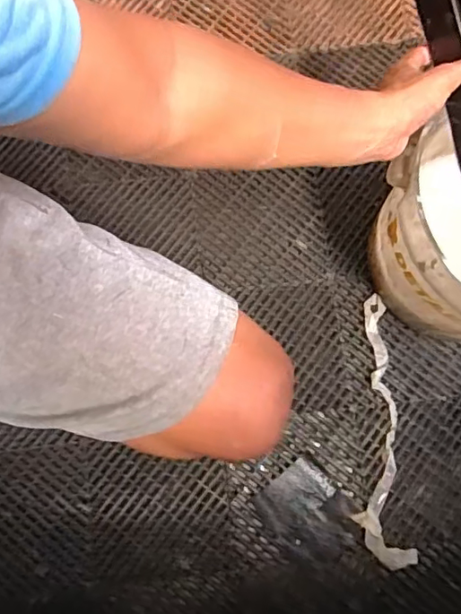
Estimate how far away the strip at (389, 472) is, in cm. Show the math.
Endpoints: (365, 301), (401, 569)
Actual span ≈ 40.5 cm
Span in the image = √((401 − 365)² + (569 − 301)²) = 270 px
Focal length ≈ 550 px
Distance from the camera = focal length × actual span ÷ span in the image = 550 × 40.5 ÷ 270 = 82.5 cm
